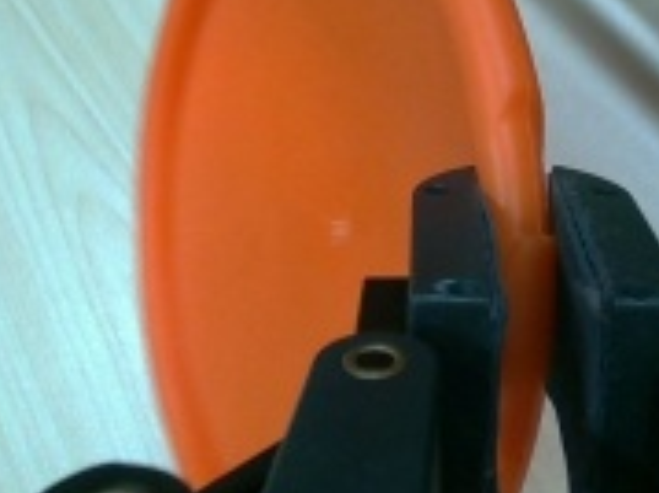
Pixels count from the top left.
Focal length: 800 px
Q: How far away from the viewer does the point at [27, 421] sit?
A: 23.0 centimeters
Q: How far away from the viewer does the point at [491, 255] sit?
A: 8.2 centimeters
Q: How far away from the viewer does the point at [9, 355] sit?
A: 23.8 centimeters
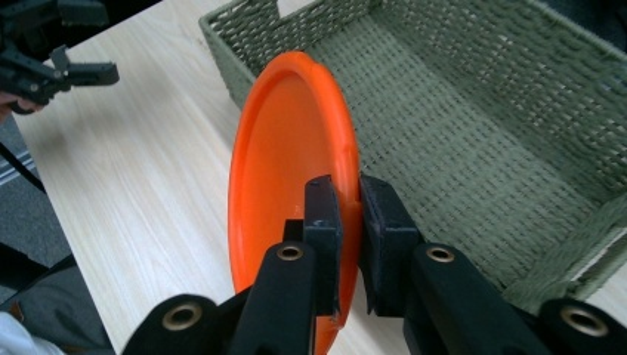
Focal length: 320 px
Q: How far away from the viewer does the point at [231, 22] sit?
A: 33.7 centimeters
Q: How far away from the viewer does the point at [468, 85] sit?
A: 40.2 centimeters
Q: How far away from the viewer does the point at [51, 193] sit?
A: 38.7 centimeters
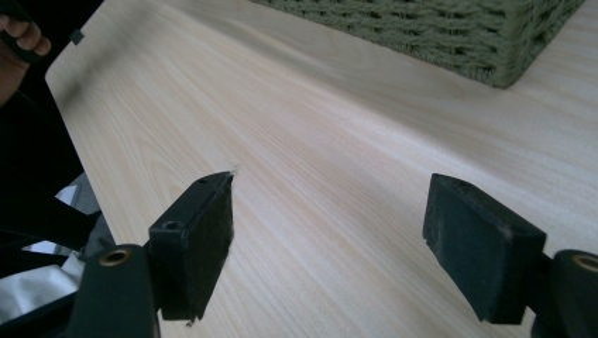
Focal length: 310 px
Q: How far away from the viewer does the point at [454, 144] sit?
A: 16.2 centimeters
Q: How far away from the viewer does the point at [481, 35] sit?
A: 14.1 centimeters
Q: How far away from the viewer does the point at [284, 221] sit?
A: 19.3 centimeters
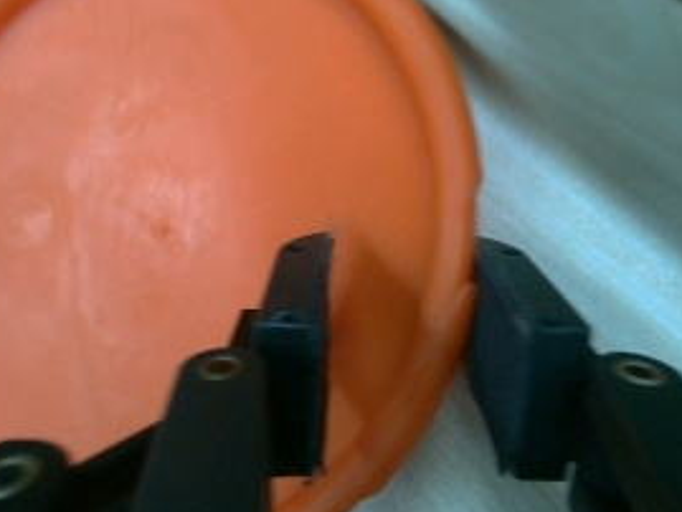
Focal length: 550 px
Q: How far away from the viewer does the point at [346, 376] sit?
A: 9.5 centimeters
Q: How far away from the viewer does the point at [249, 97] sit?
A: 11.6 centimeters
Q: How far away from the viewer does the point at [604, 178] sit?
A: 11.4 centimeters
